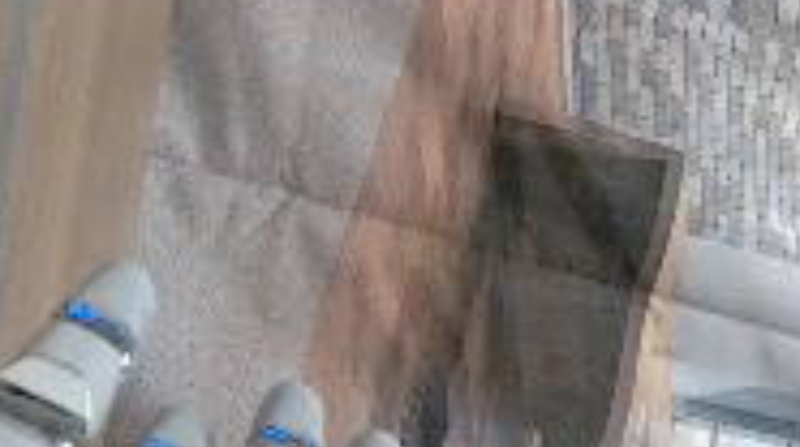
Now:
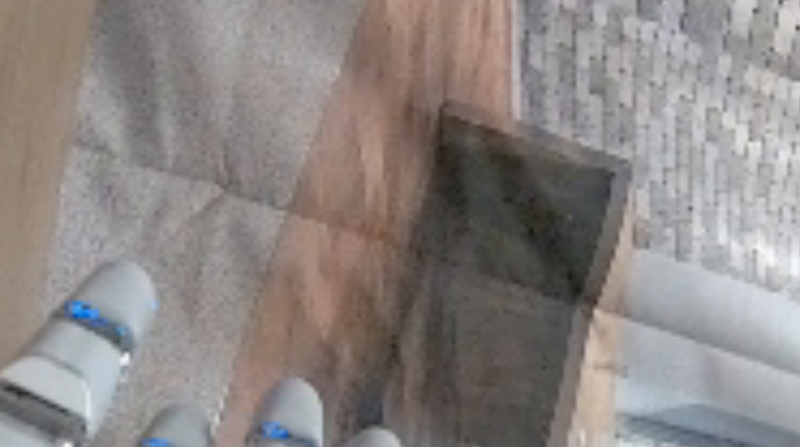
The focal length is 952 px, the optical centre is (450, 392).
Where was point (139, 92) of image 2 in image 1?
[210, 103]
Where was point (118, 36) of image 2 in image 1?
[189, 51]
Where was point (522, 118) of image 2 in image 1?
[575, 113]
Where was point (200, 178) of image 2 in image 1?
[269, 183]
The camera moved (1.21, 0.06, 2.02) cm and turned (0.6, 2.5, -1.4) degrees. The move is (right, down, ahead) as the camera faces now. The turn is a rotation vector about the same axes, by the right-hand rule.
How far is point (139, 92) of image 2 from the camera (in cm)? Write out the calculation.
Same point in image 1: (210, 103)
Lens distortion: small, but non-square pixels can throw off triangulation
Depth by eye: about 51.1 cm
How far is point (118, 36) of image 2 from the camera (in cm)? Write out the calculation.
Same point in image 1: (189, 51)
Lens distortion: small, but non-square pixels can throw off triangulation
Depth by eye: about 50.6 cm
